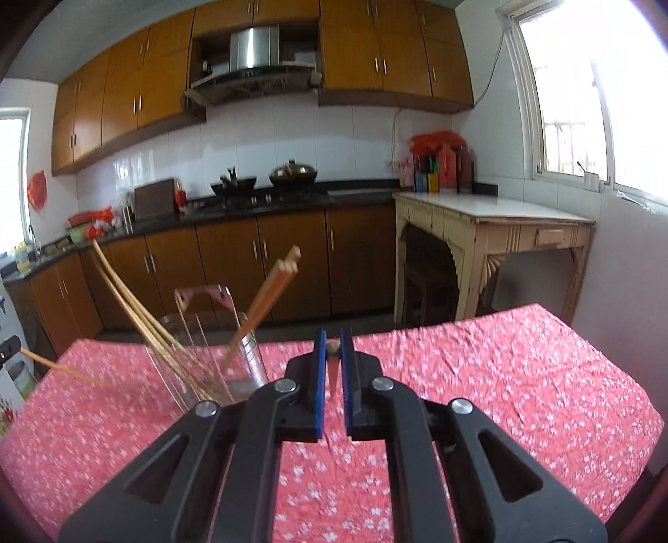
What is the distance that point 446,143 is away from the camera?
157.7 cm

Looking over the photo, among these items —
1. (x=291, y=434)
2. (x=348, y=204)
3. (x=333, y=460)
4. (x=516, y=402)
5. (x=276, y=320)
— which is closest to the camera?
(x=291, y=434)

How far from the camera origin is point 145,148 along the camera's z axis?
1542 mm

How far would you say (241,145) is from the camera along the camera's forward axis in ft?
5.499

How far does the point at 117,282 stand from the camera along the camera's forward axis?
0.238m

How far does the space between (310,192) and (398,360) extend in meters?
1.479

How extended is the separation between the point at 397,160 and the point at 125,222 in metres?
2.321

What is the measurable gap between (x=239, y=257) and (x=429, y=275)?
1.033 m

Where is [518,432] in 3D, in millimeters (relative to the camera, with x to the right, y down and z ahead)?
(243, 210, 221)

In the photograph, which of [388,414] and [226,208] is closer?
[388,414]

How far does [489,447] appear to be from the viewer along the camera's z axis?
0.164 feet

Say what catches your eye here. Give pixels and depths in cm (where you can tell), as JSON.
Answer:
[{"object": "beige side table", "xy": [493, 234], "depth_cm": 66.1}, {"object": "holder", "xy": [209, 355]}]

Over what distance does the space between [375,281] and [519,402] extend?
1322 millimetres

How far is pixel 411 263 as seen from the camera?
51.68 inches

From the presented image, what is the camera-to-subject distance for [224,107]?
154.8cm

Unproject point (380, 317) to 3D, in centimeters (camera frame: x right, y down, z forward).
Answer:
(31.1, 29.3, 165.0)

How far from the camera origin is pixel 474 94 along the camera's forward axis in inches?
52.81

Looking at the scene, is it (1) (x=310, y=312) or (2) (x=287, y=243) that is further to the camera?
(1) (x=310, y=312)
